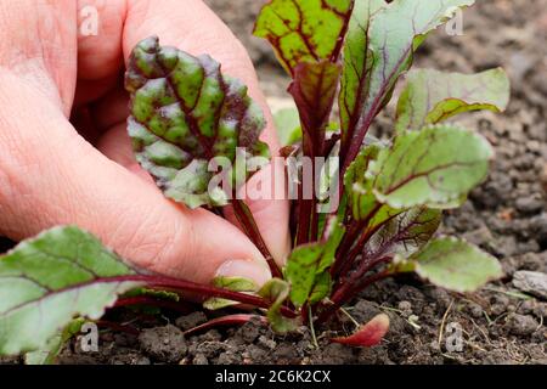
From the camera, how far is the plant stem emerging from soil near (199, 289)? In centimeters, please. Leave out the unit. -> 29.2
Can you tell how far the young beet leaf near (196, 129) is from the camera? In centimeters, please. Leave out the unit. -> 30.1
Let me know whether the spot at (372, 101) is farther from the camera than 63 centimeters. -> Nope
